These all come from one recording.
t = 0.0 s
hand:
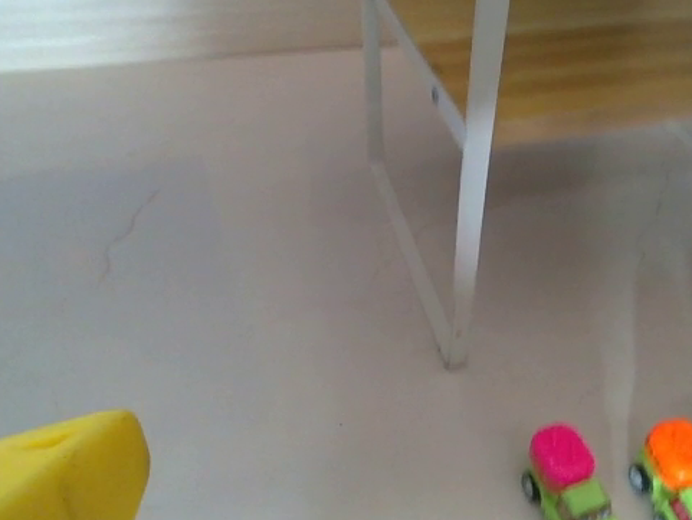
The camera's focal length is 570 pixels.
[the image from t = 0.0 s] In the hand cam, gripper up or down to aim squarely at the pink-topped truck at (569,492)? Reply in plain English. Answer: Move the hand down.
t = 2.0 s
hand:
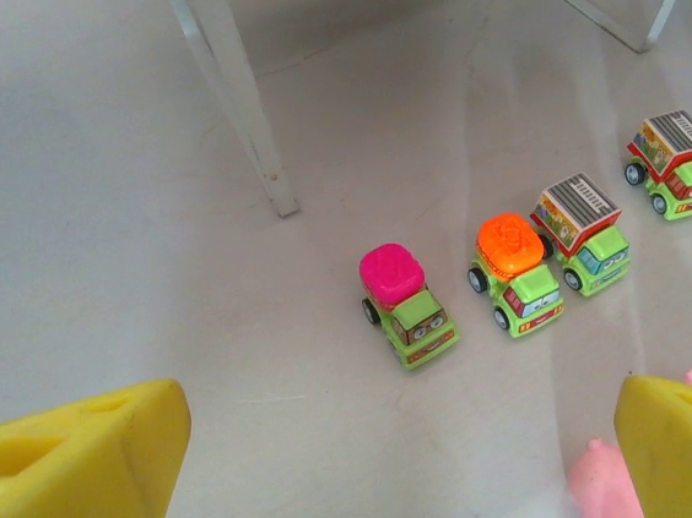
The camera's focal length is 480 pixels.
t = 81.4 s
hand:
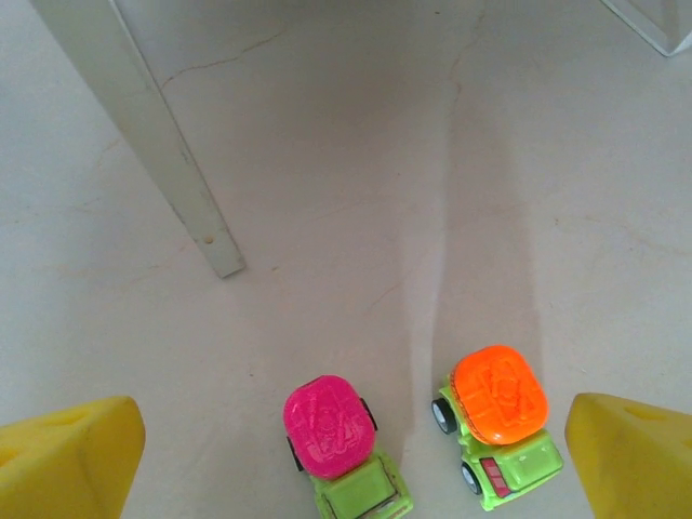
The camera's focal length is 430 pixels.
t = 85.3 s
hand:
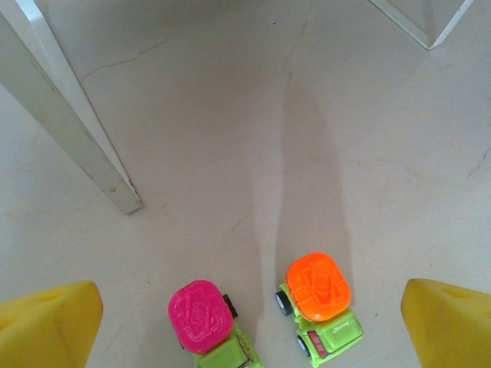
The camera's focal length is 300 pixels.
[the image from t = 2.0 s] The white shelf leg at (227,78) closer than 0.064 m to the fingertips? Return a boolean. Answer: false
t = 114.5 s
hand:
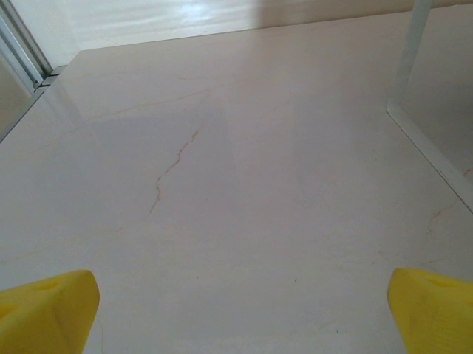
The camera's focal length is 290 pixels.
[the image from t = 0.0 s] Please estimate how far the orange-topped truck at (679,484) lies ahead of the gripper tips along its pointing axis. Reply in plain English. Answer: Roughly 0.111 m.
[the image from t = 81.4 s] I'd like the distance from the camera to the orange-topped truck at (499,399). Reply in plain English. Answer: Somewhere near 0.133 m.
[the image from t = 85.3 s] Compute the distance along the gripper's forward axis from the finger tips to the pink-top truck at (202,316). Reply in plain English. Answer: 0.024 m or so.
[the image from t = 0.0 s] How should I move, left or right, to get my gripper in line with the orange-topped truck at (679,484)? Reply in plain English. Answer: It's right for the orange-topped truck at (679,484).
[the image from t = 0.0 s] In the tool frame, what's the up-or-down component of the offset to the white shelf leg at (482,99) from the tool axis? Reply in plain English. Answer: A correction of 0.022 m up.
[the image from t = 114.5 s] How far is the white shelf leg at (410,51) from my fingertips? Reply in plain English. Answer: 0.219 m in a straight line.
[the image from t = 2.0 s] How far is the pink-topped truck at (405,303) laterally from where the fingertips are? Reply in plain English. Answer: Something like 0.003 m to the right.
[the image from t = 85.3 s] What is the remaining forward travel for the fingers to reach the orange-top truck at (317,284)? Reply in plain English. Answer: Estimated 0.036 m.
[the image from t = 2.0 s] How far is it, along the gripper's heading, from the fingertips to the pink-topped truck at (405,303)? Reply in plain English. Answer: Approximately 0.104 m.
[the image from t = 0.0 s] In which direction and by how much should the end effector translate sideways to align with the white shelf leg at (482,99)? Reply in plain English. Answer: Something like 0.022 m to the right.
